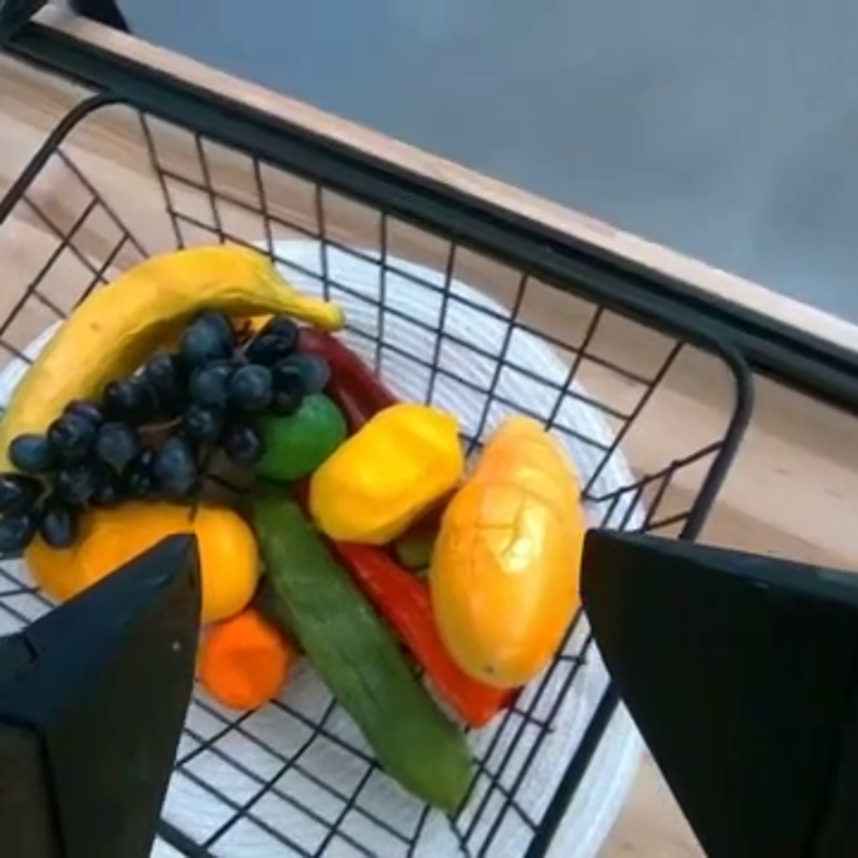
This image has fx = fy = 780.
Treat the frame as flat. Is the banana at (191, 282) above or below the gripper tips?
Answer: The banana at (191, 282) appears above the gripper tips in the frame.
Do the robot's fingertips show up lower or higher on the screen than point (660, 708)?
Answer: The robot's fingertips are higher in the shot.
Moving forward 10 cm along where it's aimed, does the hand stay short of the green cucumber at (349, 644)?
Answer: Yes
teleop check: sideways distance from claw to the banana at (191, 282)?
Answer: I'd say 7.1 cm left.
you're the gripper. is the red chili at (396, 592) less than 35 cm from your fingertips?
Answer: Yes
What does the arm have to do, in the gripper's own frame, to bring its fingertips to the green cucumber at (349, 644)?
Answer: Move 0.2 cm left, 14.3 cm down and 17.6 cm forward.
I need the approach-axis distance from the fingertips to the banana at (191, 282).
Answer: Estimated 24.3 cm.
